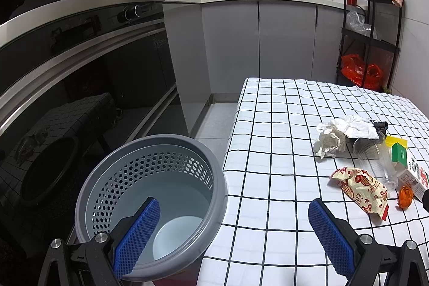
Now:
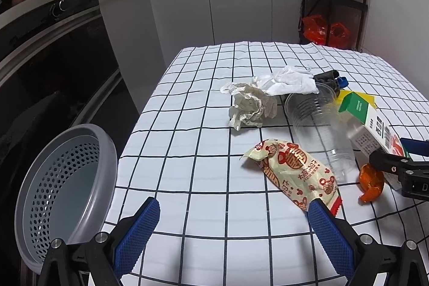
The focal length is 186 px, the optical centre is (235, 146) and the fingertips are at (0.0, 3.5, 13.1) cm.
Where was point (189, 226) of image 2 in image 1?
[299, 224]
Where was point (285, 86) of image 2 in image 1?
[357, 131]
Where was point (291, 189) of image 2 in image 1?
[361, 199]
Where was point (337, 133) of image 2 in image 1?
[385, 167]
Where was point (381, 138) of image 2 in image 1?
[415, 173]
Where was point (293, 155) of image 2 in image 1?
[365, 177]
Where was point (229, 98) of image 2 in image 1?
[307, 132]
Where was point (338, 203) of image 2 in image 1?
[386, 209]
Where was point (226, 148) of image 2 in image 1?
[314, 171]
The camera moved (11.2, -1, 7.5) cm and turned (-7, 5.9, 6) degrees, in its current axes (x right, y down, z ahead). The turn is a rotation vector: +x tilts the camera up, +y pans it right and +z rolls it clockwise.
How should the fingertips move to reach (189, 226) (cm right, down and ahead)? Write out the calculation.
Match in image 1: (299, 224)
Lens distortion: too large to triangulate
Depth ≈ 15.9 cm
Right of the camera ≈ -4.3 cm
Down from the camera ≈ 7.5 cm
From the fingertips = (right, down, depth) - fingertips = (-4.3, 7.5, 15.9) - (0.0, 3.5, 13.1) = (-4.3, 4.0, 2.8) cm
Is that point where the fingertips would close? no
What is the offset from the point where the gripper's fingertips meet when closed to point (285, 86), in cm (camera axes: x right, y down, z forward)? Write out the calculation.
Match in image 1: (357, 131)
Lens distortion: too large to triangulate
Depth ≈ 19.4 cm
Right of the camera ≈ 5.7 cm
Down from the camera ≈ -6.8 cm
From the fingertips = (right, down, depth) - fingertips = (5.7, -6.8, 19.4) - (0.0, 3.5, 13.1) = (5.7, -10.3, 6.3) cm
Is that point where the fingertips would close? no
